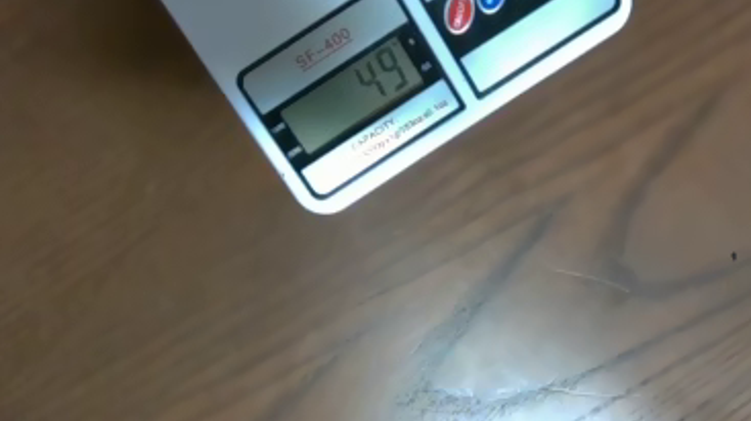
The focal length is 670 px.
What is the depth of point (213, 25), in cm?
23.4
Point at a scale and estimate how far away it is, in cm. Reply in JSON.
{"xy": [373, 41], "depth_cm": 24.4}
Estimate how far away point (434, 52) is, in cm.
24.9
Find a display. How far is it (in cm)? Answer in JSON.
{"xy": [369, 84], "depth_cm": 24.9}
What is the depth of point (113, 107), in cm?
25.9
